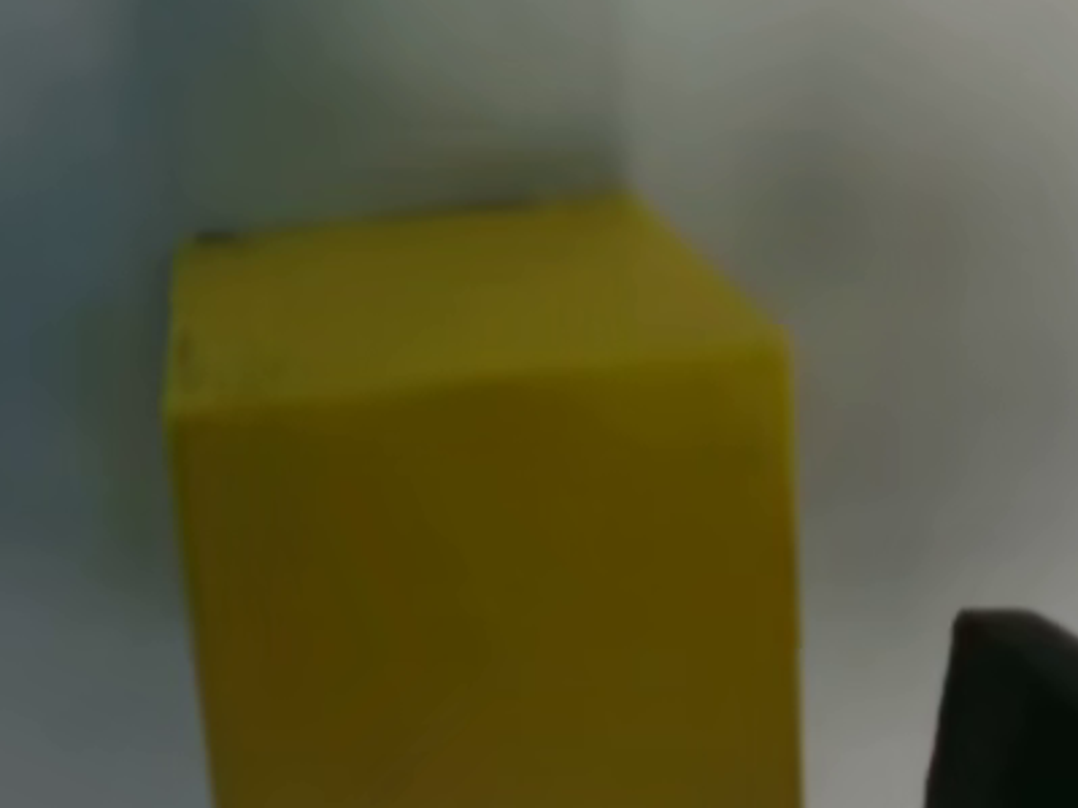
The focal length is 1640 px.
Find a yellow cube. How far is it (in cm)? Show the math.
Pixel: (487, 544)
Endpoints: (188, 589), (796, 532)
Size in the image = sqrt((796 - 188)^2 + (589 - 532)^2) = 611 px
Actual size: about 4.5 cm
Distance from the camera = focal length * actual size / size in the image = 1640 * 4.5 / 611 = 12.1 cm
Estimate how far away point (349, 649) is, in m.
0.12
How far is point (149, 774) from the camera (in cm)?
17.4
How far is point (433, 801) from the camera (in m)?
0.13
